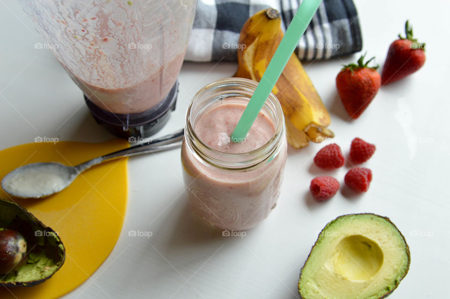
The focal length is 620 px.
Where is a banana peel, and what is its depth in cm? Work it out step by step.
Location: (289, 82)
Opposite edges: (249, 18), (319, 141)
Apparent span = √((319 − 249)² + (141 − 18)²) = 142 px
True span ≈ 12.6 cm
Depth = focal length × true span / apparent span = 620 × 12.6 / 142 = 55.0 cm
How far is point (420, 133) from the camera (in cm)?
56.2
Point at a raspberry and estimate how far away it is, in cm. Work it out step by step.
Location: (329, 157)
Opposite edges: (314, 160), (342, 154)
Apparent span = √((342 − 314)² + (160 − 154)²) = 29 px
True span ≈ 2.5 cm
Depth = focal length × true span / apparent span = 620 × 2.5 / 29 = 53.4 cm
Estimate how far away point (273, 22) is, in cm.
53.5
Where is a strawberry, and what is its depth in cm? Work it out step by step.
Location: (357, 86)
Opposite edges: (350, 116), (365, 54)
Apparent span = √((365 − 350)² + (116 − 54)²) = 64 px
True span ≈ 5.8 cm
Depth = focal length × true span / apparent span = 620 × 5.8 / 64 = 56.2 cm
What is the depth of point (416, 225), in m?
0.525
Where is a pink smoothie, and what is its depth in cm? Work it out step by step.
Location: (233, 184)
Opposite edges: (226, 103), (237, 229)
Apparent span = √((237 − 226)² + (229 − 103)²) = 126 px
True span ≈ 9.5 cm
Depth = focal length × true span / apparent span = 620 × 9.5 / 126 = 46.7 cm
